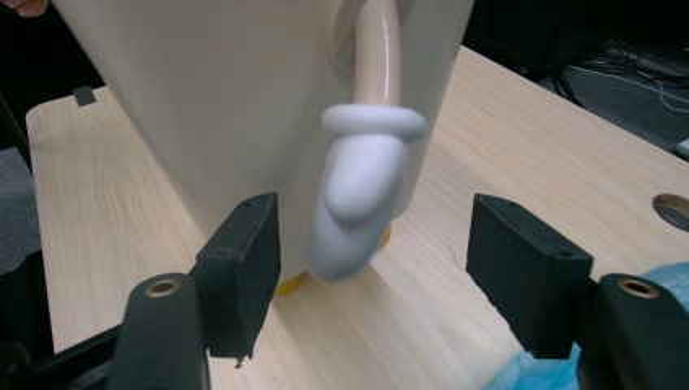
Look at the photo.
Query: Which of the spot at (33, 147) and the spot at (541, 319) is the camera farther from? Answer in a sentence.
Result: That would be the spot at (33, 147).
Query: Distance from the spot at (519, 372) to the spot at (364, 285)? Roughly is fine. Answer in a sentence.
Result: My estimate is 0.12 metres.
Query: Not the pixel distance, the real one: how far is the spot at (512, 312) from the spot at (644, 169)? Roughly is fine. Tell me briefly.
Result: Estimated: 0.42 metres.
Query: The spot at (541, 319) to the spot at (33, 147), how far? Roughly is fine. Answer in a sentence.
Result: I'd say 0.52 metres.
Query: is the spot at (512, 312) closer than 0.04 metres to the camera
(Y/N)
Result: N
